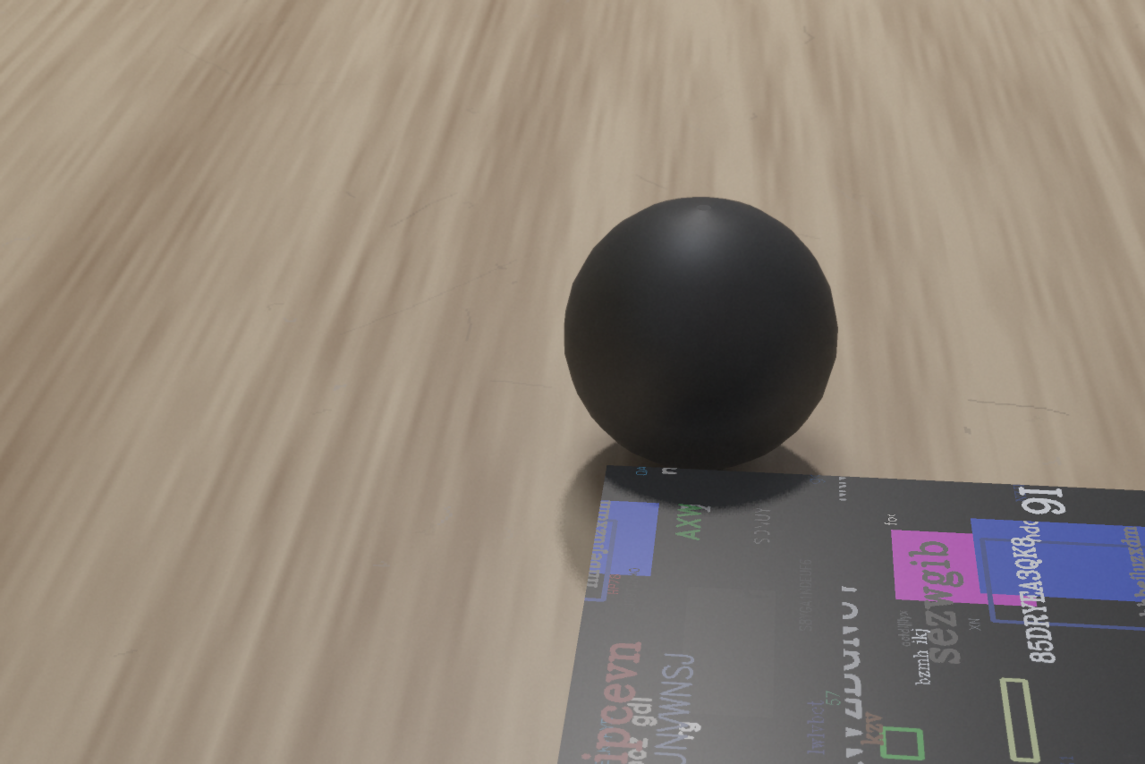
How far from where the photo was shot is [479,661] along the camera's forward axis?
28.3 cm

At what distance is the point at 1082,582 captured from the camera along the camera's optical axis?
276 millimetres

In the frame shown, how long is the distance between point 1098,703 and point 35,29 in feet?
1.170

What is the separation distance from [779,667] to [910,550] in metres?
0.034

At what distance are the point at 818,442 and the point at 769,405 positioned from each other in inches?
1.23

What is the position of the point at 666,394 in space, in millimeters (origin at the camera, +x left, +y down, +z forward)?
(-14, 2, 304)

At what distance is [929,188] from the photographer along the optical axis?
1.401 feet

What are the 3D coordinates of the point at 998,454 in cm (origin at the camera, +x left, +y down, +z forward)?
(-6.9, 1.2, 33.2)

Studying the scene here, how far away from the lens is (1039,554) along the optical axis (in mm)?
282

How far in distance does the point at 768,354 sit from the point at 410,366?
3.15 inches

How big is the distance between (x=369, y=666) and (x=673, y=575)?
43mm

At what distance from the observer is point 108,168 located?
17.26 inches

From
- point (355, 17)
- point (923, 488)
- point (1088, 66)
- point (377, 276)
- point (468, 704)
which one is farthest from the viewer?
point (355, 17)

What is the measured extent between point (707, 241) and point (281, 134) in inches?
6.89

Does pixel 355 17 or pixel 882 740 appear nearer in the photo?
pixel 882 740

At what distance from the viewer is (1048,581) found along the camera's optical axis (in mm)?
276

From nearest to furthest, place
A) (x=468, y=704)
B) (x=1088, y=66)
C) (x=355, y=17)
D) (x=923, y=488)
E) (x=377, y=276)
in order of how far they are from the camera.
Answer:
1. (x=468, y=704)
2. (x=923, y=488)
3. (x=377, y=276)
4. (x=1088, y=66)
5. (x=355, y=17)

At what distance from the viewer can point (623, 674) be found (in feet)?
0.848

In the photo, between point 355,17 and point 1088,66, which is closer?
point 1088,66

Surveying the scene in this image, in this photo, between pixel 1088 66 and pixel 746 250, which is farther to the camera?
pixel 1088 66

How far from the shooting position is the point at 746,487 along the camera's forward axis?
0.978ft

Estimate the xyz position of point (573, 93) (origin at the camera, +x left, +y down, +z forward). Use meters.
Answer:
(0.000, -0.067, 0.477)

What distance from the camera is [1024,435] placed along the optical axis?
1.105ft
